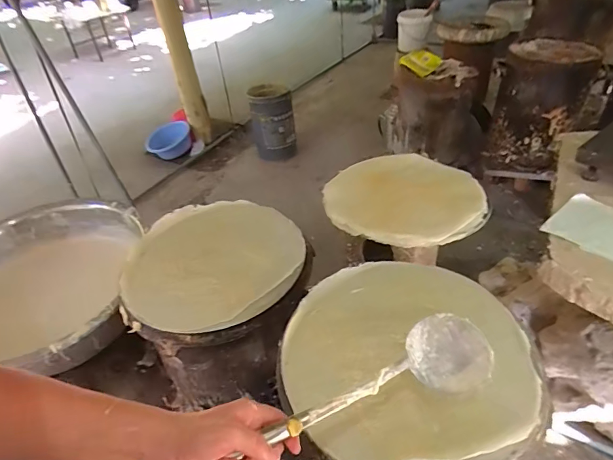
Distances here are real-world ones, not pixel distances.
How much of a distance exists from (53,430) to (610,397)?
1290mm

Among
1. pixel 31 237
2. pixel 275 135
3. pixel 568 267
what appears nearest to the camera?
pixel 568 267

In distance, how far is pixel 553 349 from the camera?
1.201m

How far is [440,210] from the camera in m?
0.945

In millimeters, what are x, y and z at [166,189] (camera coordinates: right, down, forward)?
(-925, -270, 2652)

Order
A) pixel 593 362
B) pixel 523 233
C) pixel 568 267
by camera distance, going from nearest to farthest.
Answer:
1. pixel 568 267
2. pixel 593 362
3. pixel 523 233

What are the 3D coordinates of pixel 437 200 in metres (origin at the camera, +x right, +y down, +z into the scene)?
(0.320, -0.073, 0.982)

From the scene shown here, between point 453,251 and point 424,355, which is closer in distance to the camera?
point 424,355

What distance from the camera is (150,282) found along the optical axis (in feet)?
2.880

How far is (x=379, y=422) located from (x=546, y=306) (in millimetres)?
938

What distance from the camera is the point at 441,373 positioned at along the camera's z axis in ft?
1.659

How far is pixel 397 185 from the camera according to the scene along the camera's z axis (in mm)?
1053

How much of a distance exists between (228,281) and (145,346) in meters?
0.444

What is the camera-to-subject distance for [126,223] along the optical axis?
1.193 meters

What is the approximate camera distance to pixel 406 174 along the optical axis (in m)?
1.084

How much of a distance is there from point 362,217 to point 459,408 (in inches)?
19.49

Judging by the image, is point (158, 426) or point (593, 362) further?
point (593, 362)

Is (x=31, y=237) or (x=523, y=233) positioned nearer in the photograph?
(x=31, y=237)

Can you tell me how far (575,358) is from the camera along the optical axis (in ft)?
3.662

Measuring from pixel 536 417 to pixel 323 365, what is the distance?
305 millimetres

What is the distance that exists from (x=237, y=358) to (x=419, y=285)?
390 mm

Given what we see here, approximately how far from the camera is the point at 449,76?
2093mm

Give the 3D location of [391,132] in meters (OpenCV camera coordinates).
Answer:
(0.555, -0.632, 2.616)
